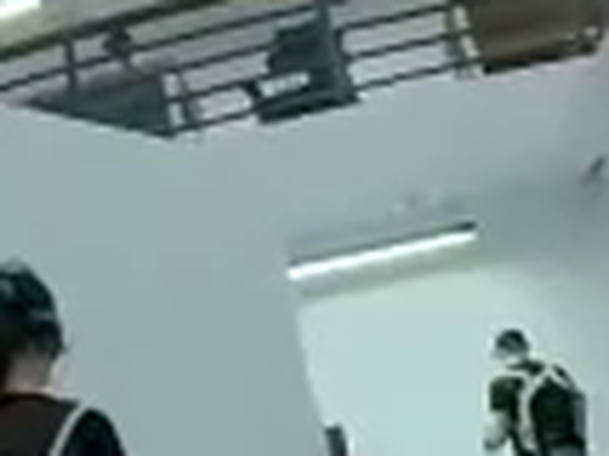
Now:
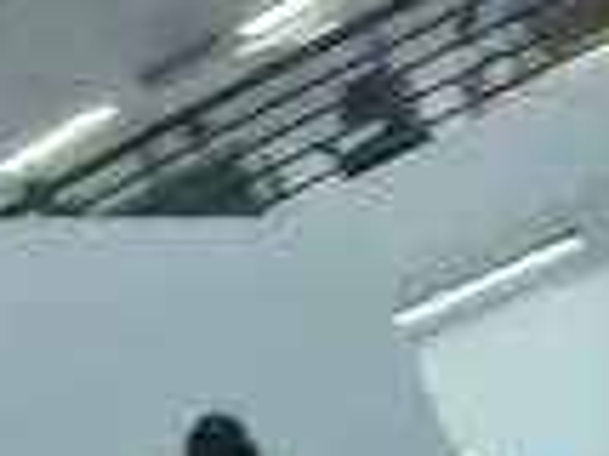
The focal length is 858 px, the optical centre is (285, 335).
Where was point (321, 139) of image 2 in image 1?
[244, 78]
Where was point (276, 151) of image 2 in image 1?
[197, 79]
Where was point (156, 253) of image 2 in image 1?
[61, 153]
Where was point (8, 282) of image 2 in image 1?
out of view
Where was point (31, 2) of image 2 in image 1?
out of view
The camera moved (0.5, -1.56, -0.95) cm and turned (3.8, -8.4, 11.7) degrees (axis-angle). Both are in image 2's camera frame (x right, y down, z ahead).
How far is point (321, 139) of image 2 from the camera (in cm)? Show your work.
Same point in image 1: (244, 78)
Lens distortion: small
With the camera's turn undone = (244, 78) rotated by (-3.8, 8.4, -11.7) degrees = (324, 139)
Parallax in x = 324 - 321 = 3 px, too small to triangulate
Depth ≈ 507.7 cm
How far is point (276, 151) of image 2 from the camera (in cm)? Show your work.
Same point in image 1: (197, 79)
Lens distortion: small
With the camera's turn undone = (197, 79) rotated by (-3.8, 8.4, -11.7) degrees = (280, 151)
Parallax in x = 280 - 276 = 4 px, too small to triangulate
Depth ≈ 511.5 cm
